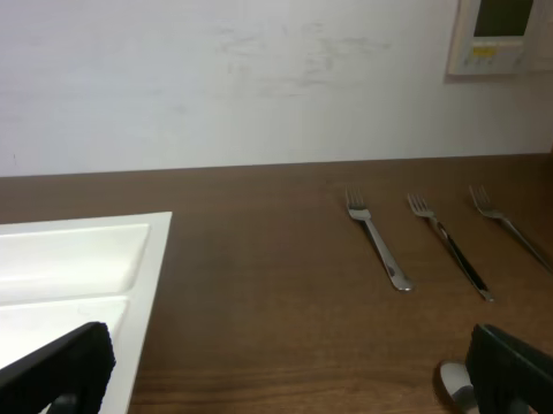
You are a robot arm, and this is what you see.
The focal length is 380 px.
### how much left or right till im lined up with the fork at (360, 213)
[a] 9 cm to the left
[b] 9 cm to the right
b

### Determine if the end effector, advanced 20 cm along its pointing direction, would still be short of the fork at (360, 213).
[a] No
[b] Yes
b

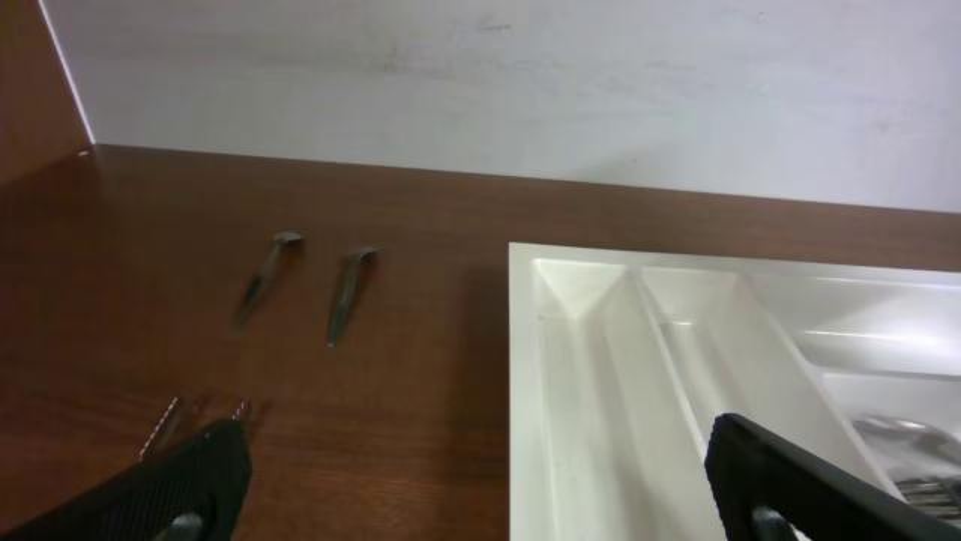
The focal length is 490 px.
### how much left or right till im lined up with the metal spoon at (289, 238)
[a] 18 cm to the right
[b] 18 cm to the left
b

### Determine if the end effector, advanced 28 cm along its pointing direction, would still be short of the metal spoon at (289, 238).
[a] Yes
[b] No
a

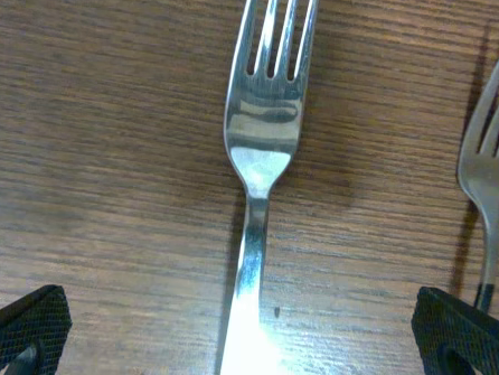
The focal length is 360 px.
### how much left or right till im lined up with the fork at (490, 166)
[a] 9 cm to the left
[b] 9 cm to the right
b

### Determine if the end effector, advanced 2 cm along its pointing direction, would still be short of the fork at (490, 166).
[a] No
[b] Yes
b

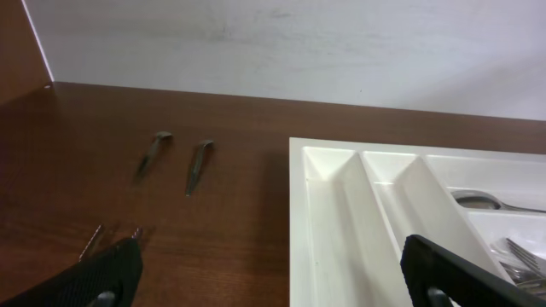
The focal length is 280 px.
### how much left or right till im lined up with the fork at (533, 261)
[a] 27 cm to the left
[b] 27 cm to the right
b

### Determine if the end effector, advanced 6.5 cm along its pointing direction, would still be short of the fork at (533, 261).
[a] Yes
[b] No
a

